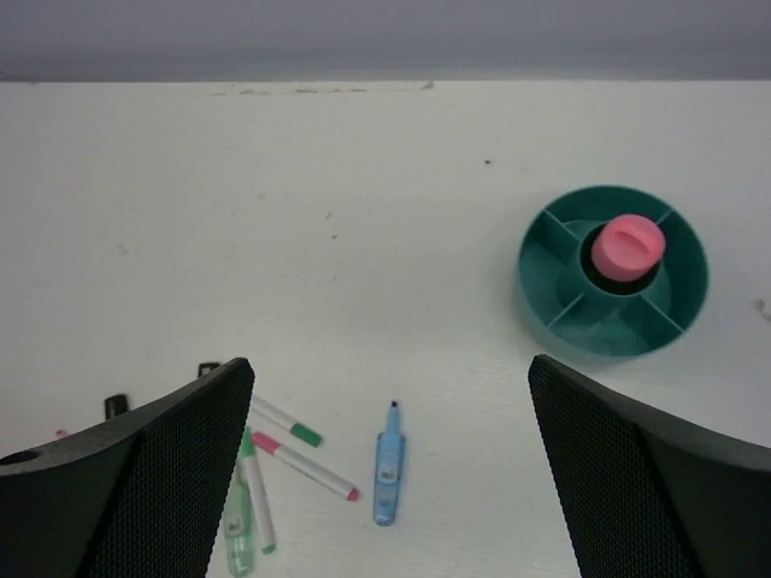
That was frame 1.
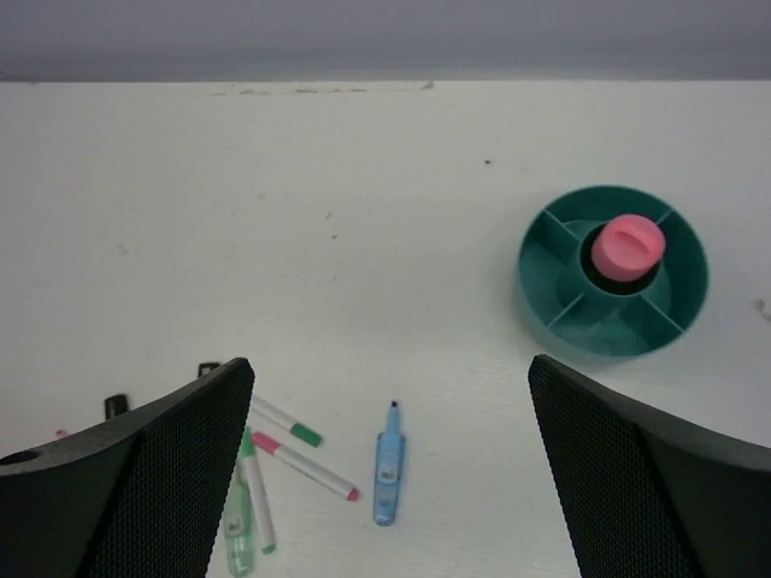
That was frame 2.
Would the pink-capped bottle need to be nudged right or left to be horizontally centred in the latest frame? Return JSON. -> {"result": "left"}
